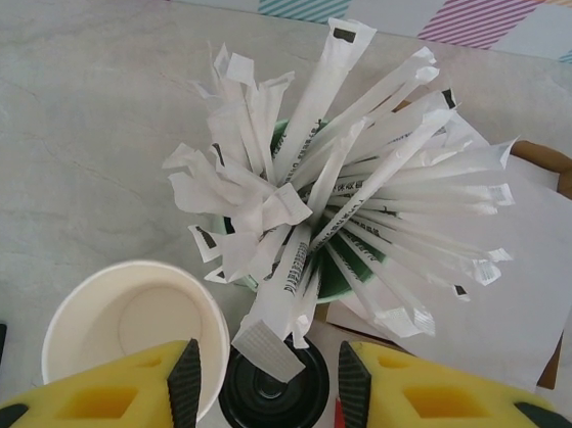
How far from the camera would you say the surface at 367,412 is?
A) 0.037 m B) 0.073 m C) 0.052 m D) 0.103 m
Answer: B
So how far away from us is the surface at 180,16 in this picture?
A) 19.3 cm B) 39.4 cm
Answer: B
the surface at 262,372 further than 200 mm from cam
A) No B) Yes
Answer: B
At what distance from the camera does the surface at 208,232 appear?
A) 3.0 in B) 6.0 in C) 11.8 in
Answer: B
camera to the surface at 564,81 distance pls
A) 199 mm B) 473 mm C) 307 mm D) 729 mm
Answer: B
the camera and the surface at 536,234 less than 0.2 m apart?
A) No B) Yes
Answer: A
